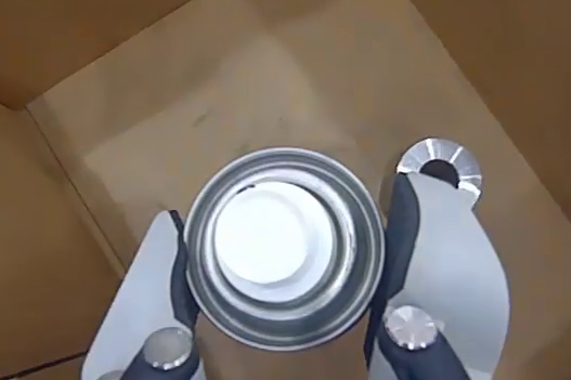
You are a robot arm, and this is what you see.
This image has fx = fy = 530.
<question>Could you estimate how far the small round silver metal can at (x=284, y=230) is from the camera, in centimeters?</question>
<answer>It's about 9 centimeters away.</answer>
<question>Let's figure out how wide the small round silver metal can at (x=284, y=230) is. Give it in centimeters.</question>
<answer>4 centimeters wide.</answer>
